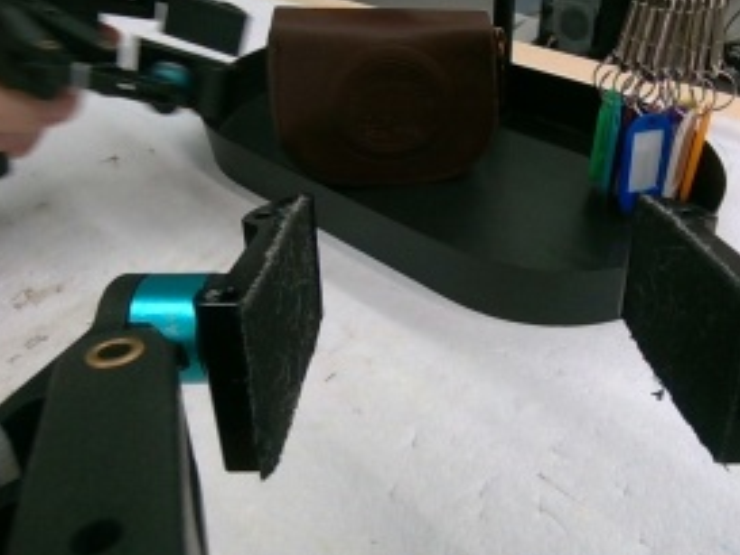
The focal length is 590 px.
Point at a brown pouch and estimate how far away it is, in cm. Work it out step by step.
Position in the image: (383, 74)
Endpoints: (272, 97), (497, 97)
Size in pixels = 497 - 272 = 225 px
Real size ~ 10.5 cm
Depth = focal length * real size / size in pixels = 590 * 10.5 / 225 = 27.5 cm
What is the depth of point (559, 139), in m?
0.34
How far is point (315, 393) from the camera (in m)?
0.22
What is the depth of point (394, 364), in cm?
22.5
